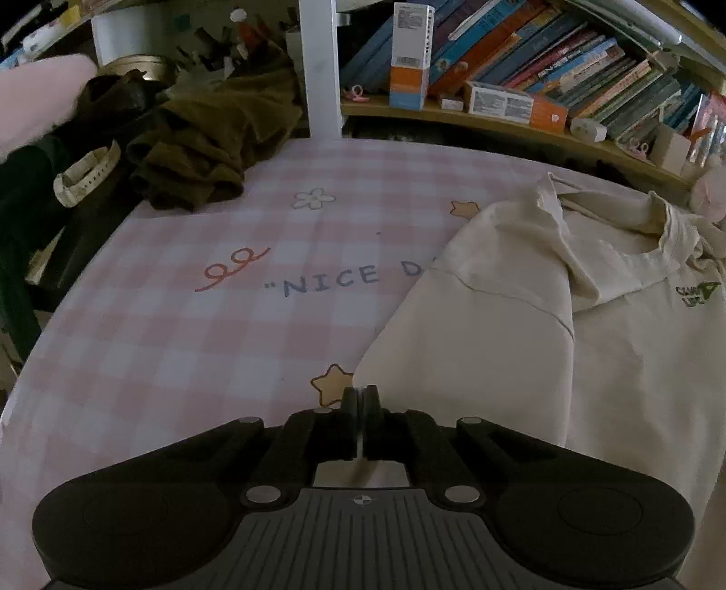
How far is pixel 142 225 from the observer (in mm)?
277

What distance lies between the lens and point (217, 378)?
175 mm

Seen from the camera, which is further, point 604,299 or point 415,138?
point 415,138

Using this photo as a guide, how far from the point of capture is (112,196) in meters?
0.275

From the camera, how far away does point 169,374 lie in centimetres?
17.6

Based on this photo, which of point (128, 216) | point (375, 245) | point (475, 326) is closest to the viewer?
point (475, 326)

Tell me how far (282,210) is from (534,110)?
0.353 metres

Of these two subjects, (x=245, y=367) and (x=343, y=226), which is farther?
(x=343, y=226)

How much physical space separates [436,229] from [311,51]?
26.8 centimetres

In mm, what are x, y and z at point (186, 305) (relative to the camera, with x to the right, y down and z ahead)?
(-121, -5, 211)

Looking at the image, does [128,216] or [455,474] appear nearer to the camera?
[455,474]

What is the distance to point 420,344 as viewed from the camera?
0.569 feet

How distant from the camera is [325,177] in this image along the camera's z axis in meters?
0.320

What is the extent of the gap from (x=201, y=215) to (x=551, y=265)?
0.955 feet

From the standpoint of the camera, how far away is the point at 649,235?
26.9 cm

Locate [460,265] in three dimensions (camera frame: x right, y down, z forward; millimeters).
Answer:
(61, -29, 207)

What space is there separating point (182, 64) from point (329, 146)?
381mm

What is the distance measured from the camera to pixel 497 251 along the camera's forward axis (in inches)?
8.40

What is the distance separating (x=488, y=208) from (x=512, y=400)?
157 millimetres

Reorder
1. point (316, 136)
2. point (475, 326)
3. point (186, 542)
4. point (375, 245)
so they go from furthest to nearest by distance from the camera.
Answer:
point (316, 136), point (375, 245), point (475, 326), point (186, 542)

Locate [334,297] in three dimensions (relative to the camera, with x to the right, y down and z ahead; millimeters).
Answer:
(-19, -9, 214)

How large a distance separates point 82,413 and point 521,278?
291 millimetres

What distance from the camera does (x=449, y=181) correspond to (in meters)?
0.312
